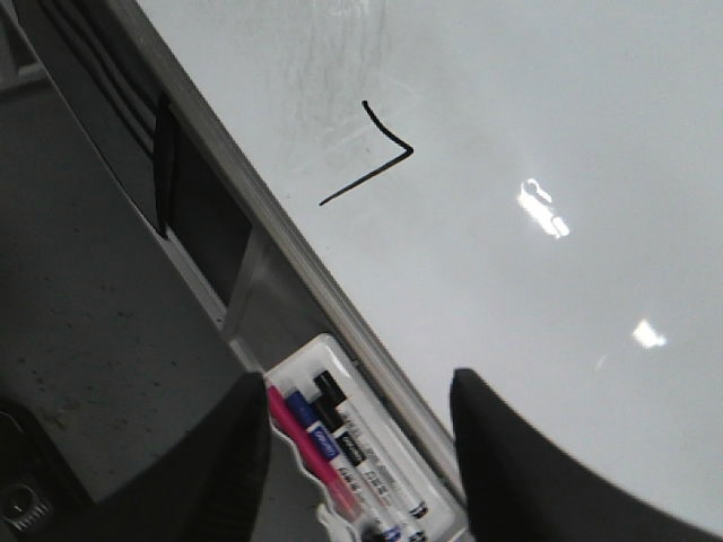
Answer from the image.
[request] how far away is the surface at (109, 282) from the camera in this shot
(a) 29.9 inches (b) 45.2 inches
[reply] (b)
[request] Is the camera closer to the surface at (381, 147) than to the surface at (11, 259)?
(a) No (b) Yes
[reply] (b)
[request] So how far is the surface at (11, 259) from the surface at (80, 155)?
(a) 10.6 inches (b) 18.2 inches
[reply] (a)
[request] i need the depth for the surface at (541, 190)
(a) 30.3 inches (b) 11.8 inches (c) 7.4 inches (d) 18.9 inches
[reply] (b)
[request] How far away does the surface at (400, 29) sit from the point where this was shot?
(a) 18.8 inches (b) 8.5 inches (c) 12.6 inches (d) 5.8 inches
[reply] (c)
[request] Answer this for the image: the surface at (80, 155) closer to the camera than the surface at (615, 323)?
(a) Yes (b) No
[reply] (b)
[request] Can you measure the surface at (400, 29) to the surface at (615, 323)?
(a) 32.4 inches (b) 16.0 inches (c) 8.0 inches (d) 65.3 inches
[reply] (c)
